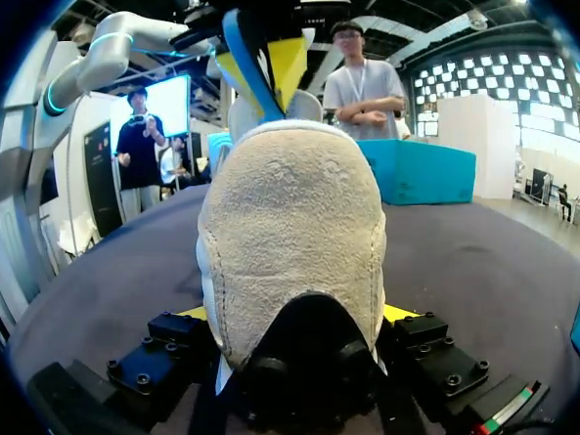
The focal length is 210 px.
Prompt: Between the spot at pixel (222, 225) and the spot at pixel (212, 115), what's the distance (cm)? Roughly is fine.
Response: My estimate is 651 centimetres.

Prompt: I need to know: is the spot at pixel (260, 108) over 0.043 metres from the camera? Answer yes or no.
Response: Yes.

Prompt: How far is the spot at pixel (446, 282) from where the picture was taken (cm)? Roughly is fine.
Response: Roughly 15 centimetres.

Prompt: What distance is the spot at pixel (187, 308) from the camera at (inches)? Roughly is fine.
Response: Maybe 6 inches.

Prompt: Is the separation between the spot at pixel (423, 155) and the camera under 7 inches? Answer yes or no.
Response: No.

